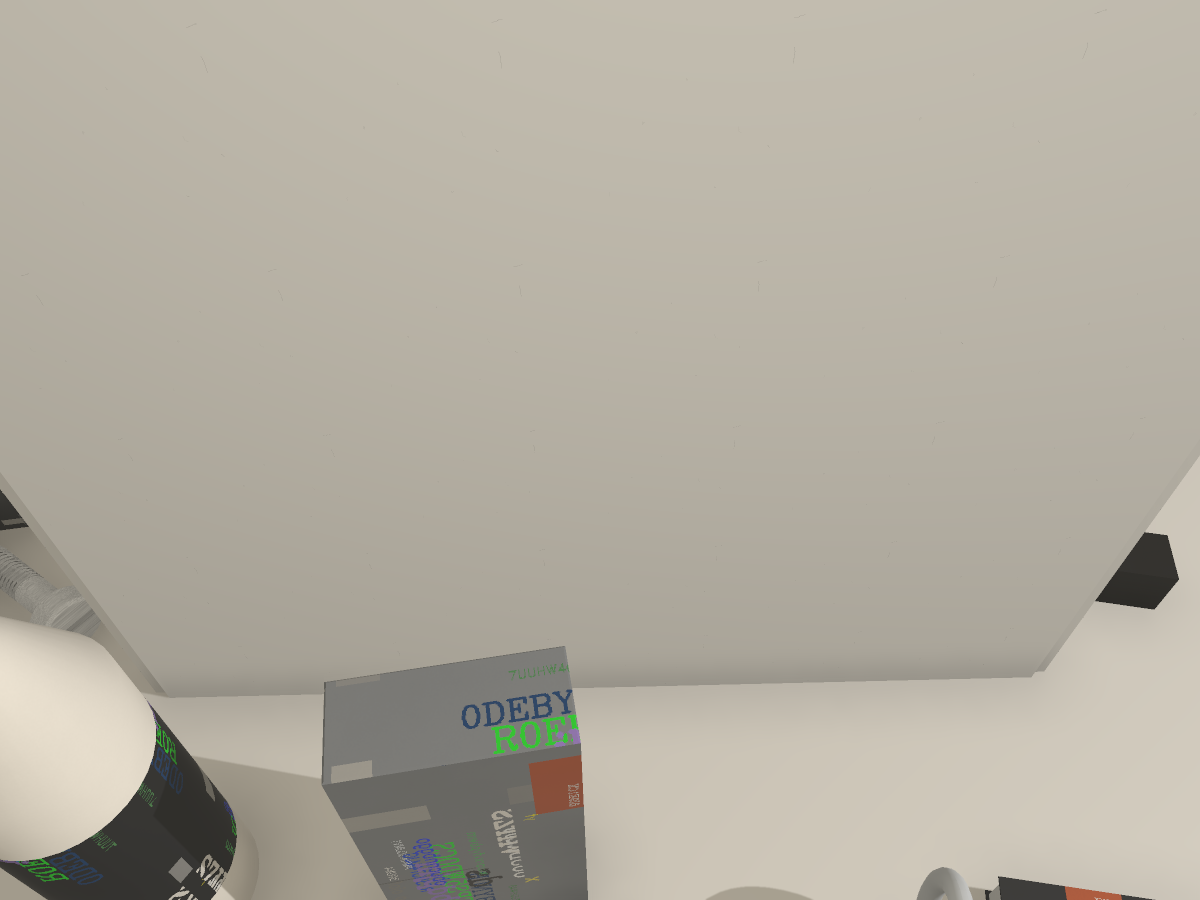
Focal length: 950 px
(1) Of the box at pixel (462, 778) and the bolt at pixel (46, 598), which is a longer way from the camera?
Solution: Of the box at pixel (462, 778) and the bolt at pixel (46, 598), the one sitting further away is the bolt.
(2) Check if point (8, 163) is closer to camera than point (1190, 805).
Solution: Yep.
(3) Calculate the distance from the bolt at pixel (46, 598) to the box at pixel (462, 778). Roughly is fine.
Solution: The real-world distance between the bolt at pixel (46, 598) and the box at pixel (462, 778) is approximately 35 centimetres.
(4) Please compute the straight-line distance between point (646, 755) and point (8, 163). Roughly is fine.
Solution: Measured in 3D, the distance from point (646, 755) to point (8, 163) is 41 centimetres.
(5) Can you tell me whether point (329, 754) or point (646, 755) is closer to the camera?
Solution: For point (329, 754) versus point (646, 755), closer to the camera is point (329, 754).
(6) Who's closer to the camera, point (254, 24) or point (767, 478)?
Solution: Of point (254, 24) and point (767, 478), nearest the camera position is point (254, 24).
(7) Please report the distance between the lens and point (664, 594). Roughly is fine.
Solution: The z-distance from the camera to point (664, 594) is 48 centimetres.
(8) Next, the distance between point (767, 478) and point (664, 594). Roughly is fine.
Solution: Point (767, 478) and point (664, 594) are 10 centimetres apart.
